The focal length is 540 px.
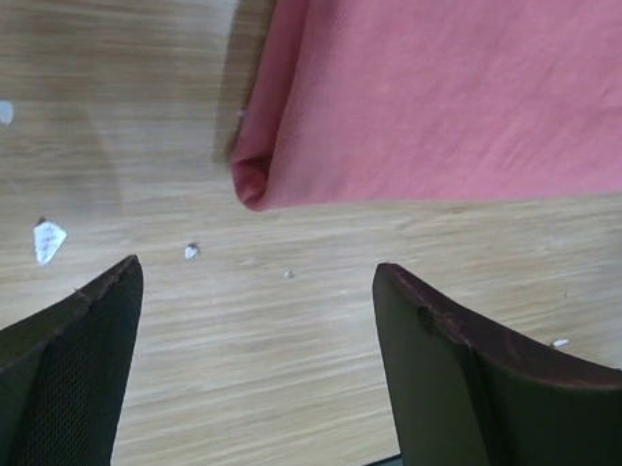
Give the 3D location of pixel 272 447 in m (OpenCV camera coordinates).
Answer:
(-0.022, 0.119, 0.302)

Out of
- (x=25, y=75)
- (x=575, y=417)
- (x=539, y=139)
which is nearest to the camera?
(x=575, y=417)

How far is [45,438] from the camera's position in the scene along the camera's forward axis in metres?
0.082

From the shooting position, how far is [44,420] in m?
0.081

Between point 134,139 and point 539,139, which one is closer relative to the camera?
point 134,139

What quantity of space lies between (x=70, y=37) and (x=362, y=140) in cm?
8.6

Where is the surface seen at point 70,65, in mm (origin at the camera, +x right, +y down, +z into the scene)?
(-60, -42, 126)

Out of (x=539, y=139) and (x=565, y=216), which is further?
(x=565, y=216)

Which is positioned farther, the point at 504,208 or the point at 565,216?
the point at 565,216

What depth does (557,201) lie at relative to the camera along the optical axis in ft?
0.871

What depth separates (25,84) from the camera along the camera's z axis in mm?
124

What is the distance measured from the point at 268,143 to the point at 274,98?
0.046ft

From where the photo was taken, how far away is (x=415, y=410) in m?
0.113

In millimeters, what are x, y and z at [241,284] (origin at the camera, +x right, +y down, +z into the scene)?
(-27, 20, 205)

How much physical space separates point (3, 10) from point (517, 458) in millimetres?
130

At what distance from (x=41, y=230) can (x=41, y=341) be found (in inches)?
3.07

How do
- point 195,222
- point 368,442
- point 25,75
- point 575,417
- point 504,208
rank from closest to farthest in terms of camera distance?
point 575,417 < point 25,75 < point 195,222 < point 504,208 < point 368,442

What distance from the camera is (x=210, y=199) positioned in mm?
172

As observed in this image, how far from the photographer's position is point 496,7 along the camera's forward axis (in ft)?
0.526

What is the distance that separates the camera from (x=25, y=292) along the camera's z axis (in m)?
0.164

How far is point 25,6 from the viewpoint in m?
0.114

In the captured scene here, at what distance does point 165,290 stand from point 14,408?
0.119 meters

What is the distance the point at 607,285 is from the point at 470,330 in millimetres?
307
